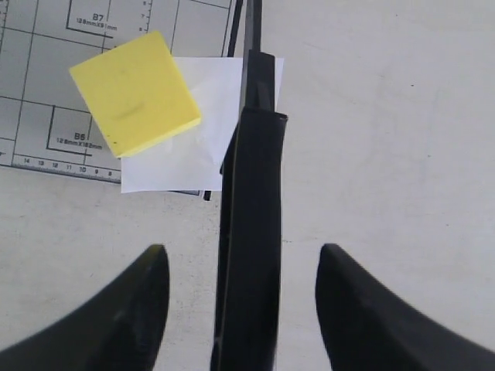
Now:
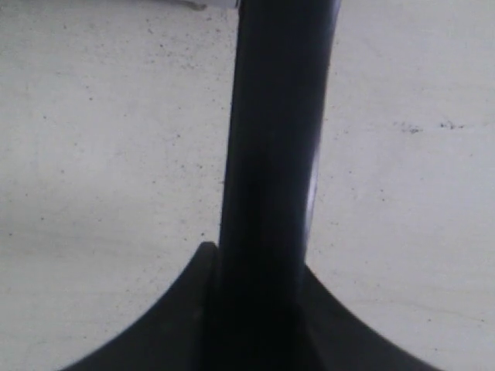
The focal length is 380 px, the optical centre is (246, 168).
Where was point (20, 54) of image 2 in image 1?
[109, 222]
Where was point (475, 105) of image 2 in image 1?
[291, 243]
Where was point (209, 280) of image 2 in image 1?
on the gripper
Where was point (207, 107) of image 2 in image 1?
[183, 242]
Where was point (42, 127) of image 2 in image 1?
[115, 250]
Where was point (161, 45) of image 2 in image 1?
[166, 219]
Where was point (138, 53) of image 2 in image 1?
[156, 221]
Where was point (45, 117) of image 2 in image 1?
[117, 246]
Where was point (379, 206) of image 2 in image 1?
hidden
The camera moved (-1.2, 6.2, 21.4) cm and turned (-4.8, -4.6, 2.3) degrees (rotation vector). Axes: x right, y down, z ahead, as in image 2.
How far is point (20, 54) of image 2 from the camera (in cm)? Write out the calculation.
In image 1: (109, 222)
Lens distortion: small
Without the rotation = (109, 222) rotated by (4.8, 4.6, -2.3) degrees = (145, 194)
Parallax in y = 194 − 54 = 140 px
Pixels from centre = 194 − 168 = 26 px
Depth = (focal length × move down − pixels from centre × move ahead) ÷ parallax = (380 × 6.2 − 26 × 21.4) ÷ 140 = (2356 − 556.4) ÷ 140 = 1799.6 ÷ 140 = 12.9 cm
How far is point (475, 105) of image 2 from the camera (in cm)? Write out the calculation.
In image 1: (291, 243)
Lens distortion: small
Without the rotation = (291, 243) rotated by (4.8, 4.6, -2.3) degrees = (324, 209)
Parallax in x = 324 − 475 = -151 px
Pixels from centre = 324 − 246 = 78 px
Depth = (focal length × move right − pixels from centre × move ahead) ÷ parallax = (380 × (-1.2) − 78 × 21.4) ÷ (-151) = (-456 − 1669.2) ÷ (-151) = -2125.2 ÷ (-151) = 14.1 cm
